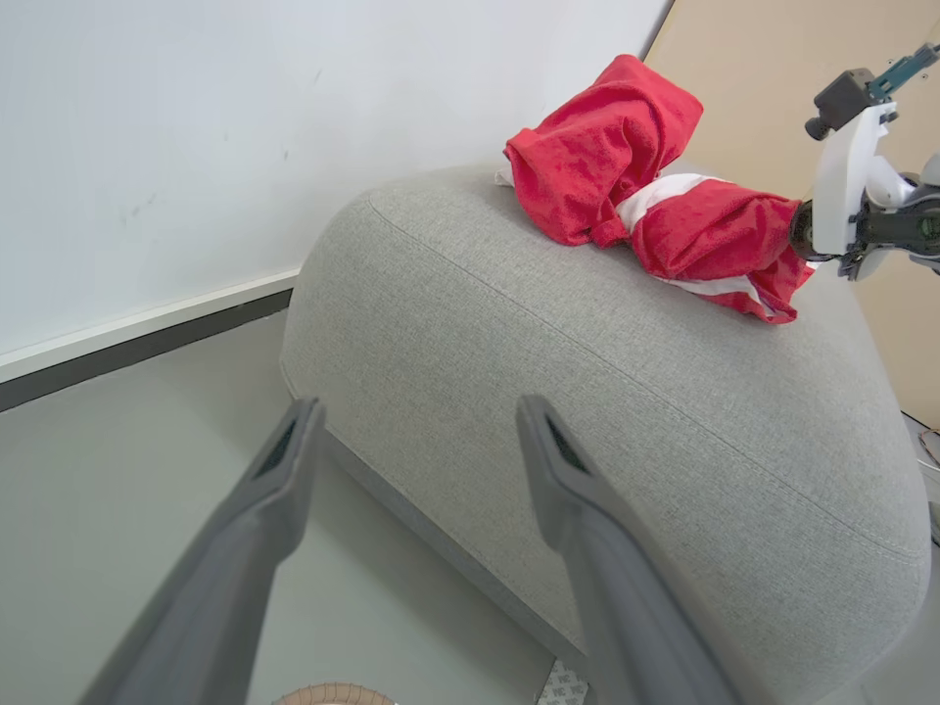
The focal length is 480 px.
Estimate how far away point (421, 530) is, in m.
0.486
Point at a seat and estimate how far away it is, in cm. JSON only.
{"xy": [615, 392], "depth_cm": 33.4}
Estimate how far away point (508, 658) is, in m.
0.492
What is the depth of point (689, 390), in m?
0.329
